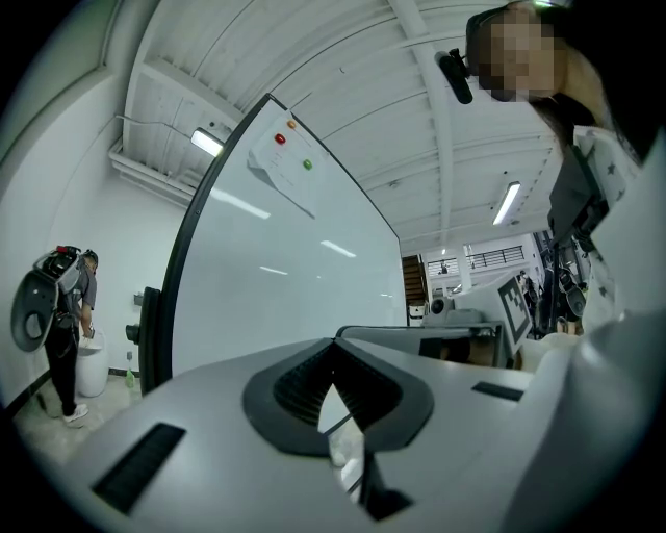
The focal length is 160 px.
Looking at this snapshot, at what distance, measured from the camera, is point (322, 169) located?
1.436ft

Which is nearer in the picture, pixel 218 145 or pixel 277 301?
pixel 277 301

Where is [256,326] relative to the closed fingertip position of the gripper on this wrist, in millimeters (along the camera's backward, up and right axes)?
(-105, -38, -124)

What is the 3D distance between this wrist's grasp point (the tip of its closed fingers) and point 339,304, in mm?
293

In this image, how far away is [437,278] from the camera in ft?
13.142

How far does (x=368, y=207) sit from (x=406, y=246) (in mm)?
3158

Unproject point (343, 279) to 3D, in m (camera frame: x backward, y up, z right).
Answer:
(-0.433, -0.039, 0.028)

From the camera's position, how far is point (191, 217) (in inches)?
6.15

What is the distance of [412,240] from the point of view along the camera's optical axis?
3.208 metres

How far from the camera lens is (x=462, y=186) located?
5.309 ft

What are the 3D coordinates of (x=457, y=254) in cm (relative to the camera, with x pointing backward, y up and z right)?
(-336.5, 28.2, 311.4)

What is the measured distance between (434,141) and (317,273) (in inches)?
73.56

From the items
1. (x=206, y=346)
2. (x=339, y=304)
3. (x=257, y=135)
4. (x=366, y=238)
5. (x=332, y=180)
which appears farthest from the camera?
(x=366, y=238)

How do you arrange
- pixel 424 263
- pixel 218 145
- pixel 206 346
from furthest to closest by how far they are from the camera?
pixel 424 263 → pixel 218 145 → pixel 206 346

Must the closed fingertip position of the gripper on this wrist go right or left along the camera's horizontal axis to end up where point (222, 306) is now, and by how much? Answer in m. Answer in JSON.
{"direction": "left", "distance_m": 0.155}

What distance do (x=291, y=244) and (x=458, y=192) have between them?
8.168 ft

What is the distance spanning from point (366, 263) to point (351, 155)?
1.563 metres

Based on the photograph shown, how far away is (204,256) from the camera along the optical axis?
0.554 ft

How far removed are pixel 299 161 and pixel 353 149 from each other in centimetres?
152.1

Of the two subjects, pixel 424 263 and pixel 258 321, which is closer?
pixel 258 321

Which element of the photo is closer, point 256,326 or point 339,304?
point 256,326

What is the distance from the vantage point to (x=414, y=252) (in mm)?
3558

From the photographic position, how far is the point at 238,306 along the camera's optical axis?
0.651 ft

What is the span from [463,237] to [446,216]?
1.079 meters

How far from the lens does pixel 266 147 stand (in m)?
0.273

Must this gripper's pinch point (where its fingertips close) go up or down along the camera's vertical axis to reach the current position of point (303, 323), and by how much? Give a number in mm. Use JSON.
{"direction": "down", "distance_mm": 58}

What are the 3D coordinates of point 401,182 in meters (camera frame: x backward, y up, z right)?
(-1.815, 1.082, 0.876)
